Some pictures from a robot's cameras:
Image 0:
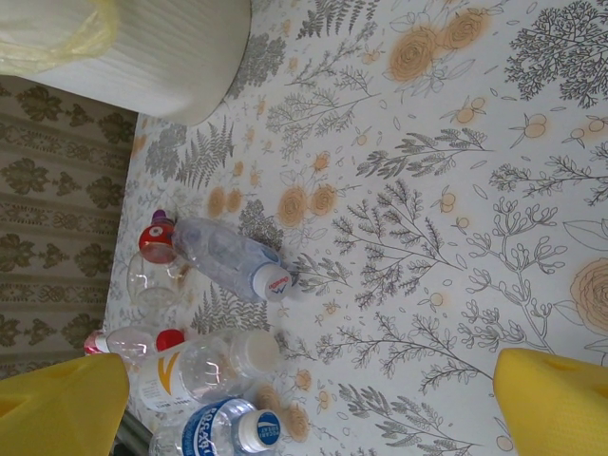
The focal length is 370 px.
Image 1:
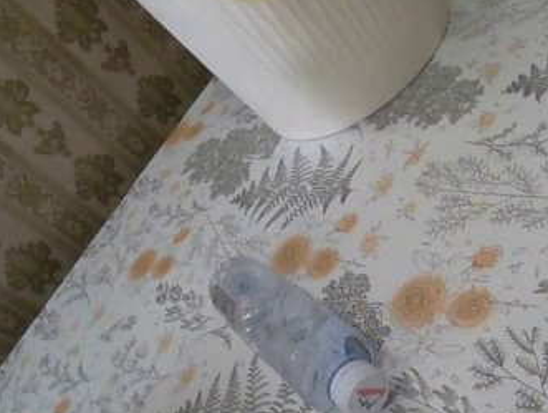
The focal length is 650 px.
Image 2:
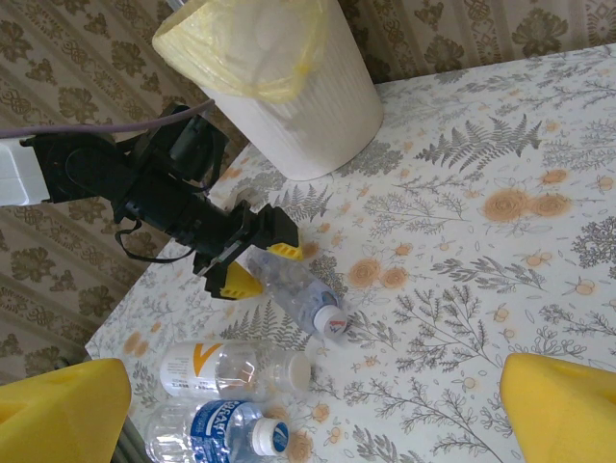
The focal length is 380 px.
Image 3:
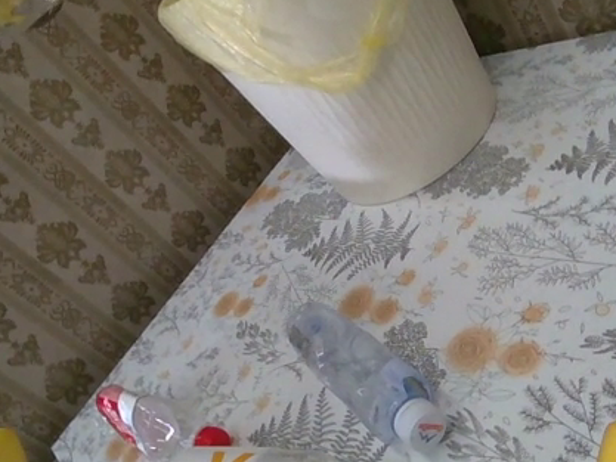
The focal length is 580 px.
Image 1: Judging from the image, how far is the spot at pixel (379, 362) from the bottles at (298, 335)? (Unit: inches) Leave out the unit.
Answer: 2.2
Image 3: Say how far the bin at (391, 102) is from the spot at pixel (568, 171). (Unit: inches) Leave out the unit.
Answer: 6.8
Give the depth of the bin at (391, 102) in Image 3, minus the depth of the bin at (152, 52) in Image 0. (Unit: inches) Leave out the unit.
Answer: 5.4
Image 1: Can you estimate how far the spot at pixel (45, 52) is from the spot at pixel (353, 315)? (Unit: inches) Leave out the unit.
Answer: 22.5
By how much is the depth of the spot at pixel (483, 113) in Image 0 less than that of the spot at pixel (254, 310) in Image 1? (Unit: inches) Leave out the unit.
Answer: 7.8
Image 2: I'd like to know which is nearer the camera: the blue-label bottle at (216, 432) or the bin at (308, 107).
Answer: blue-label bottle
